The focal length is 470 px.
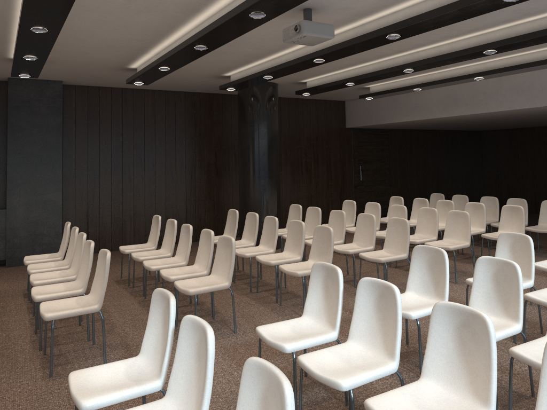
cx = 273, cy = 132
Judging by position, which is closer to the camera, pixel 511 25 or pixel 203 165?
pixel 511 25

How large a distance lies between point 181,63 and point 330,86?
3039 millimetres

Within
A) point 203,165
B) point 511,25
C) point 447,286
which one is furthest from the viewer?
point 203,165

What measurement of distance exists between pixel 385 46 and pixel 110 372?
16.3 ft

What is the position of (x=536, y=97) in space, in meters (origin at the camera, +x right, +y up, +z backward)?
(4.36, 0.58, -7.78)

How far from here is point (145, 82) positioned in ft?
23.9

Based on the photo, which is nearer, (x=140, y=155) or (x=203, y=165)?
(x=140, y=155)

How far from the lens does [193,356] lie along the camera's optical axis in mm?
2335

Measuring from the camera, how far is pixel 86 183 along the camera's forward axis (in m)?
8.75

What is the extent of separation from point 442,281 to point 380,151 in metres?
8.88

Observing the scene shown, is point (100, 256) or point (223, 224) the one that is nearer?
point (100, 256)

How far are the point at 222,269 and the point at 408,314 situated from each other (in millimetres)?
1994

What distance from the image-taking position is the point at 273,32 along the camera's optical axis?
545 centimetres

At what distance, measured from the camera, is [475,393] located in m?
2.29

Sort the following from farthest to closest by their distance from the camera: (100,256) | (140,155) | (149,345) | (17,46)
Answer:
(140,155) → (17,46) → (100,256) → (149,345)

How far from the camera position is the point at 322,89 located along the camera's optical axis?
847 centimetres

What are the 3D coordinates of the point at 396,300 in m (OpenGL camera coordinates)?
(0.74, -1.01, -2.82)

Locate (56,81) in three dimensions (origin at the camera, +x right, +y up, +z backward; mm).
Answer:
(-3813, 904, -8241)

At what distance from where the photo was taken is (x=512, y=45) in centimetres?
532

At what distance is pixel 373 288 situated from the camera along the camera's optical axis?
3.02m

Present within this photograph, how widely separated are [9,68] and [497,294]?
7074 mm

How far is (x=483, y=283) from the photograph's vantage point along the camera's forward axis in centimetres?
363

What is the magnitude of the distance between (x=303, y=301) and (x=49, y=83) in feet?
19.5
